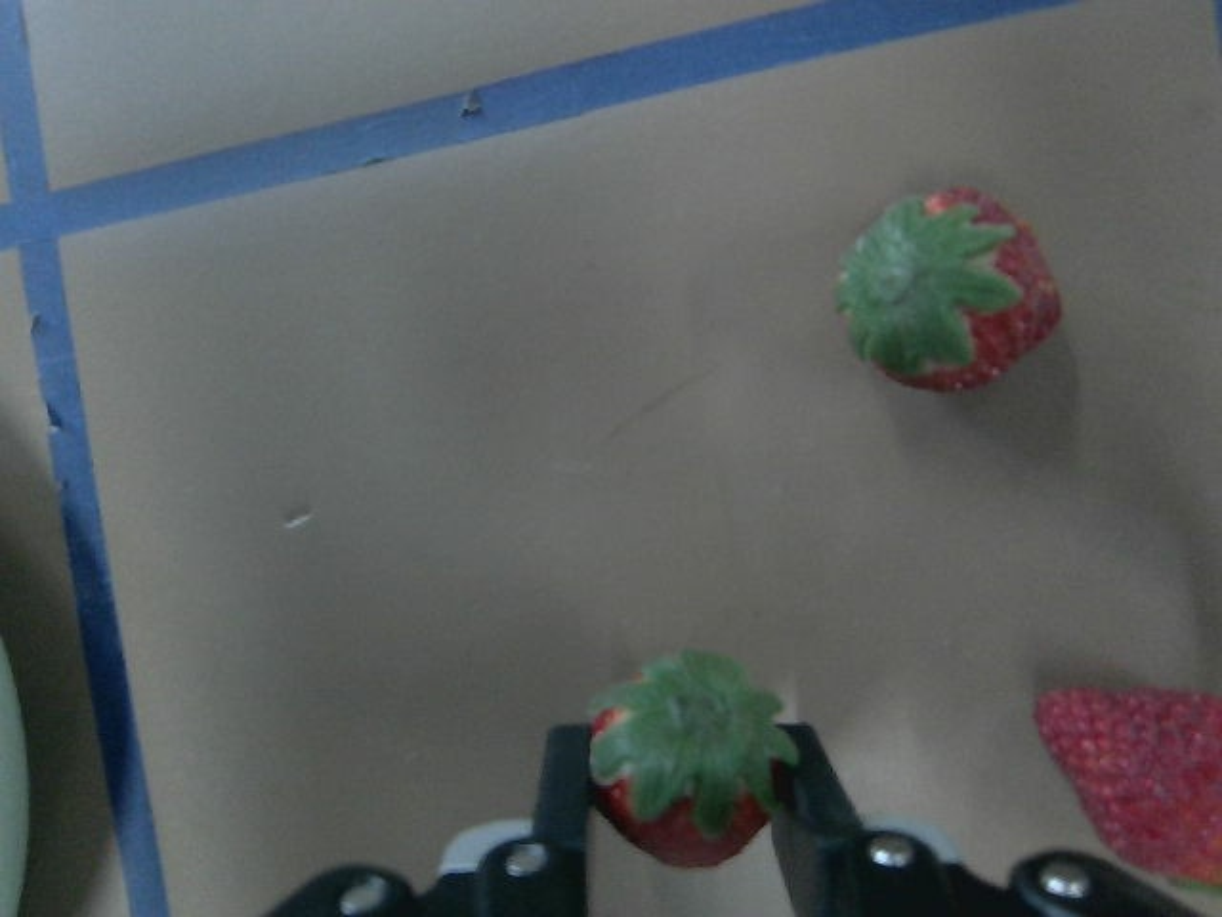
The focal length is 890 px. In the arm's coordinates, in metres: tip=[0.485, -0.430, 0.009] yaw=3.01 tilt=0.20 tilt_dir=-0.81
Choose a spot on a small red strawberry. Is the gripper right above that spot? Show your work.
Small red strawberry: pixel (1138, 753)
Where the gripper would land: (681, 780)
Gap right in the picture ≈ 0.076 m
Gap up in the picture ≈ 0.008 m
Picture right, in the arm's axes = (cos(yaw), sin(yaw)) = (cos(3.01), sin(3.01)) = (-0.991, 0.131)
Picture up, in the arm's axes = (-sin(yaw), cos(yaw)) = (-0.131, -0.991)
Move = gap right * picture right + gap up * picture up = 0.076 * (-0.991, 0.131) + 0.008 * (-0.131, -0.991) = (-0.076, 0.002) m
New position = tip + move = (0.485, -0.430) + (-0.076, 0.002) = (0.409, -0.428) m
Length of the move = sqrt((-0.076)^2 + 0.002^2) = 0.076 m
Lined up (within 0.02 m)? 0.076 >= 0.02, so no
